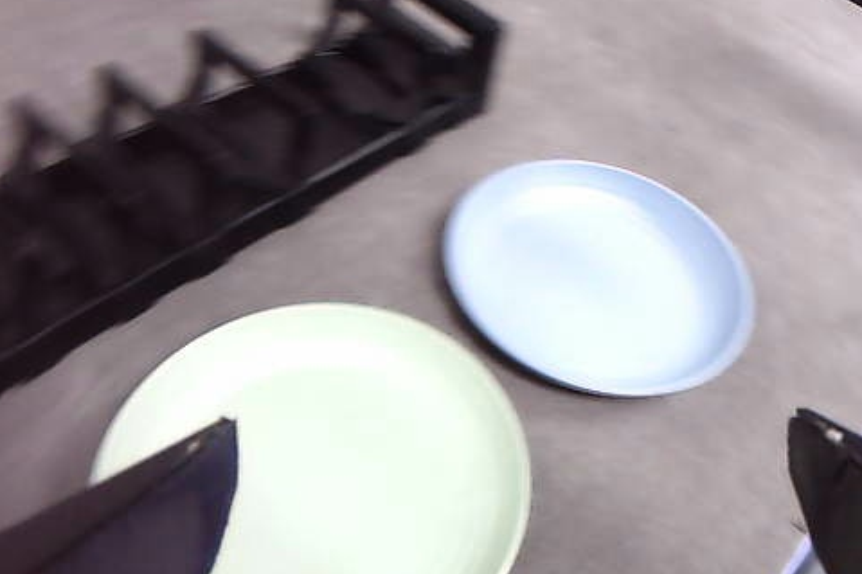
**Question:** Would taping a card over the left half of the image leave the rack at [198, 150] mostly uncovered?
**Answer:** no

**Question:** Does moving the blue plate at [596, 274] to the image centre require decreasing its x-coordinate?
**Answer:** yes

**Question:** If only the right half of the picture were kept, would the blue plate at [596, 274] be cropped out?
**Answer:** no

